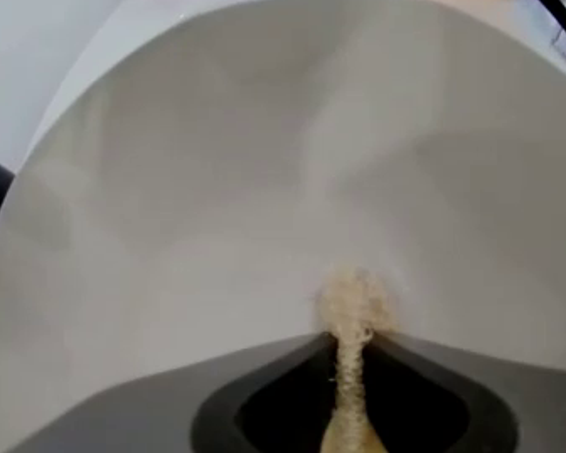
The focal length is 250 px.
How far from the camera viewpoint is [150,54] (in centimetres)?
12.0

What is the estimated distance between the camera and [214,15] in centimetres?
11.1

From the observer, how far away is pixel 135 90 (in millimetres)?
128

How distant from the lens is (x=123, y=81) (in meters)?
0.12

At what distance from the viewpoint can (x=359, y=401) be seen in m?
0.10

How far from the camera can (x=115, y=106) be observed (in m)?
0.13

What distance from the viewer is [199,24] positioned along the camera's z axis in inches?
4.48

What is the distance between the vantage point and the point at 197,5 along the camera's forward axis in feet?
0.82

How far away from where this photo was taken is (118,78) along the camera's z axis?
12.1 centimetres
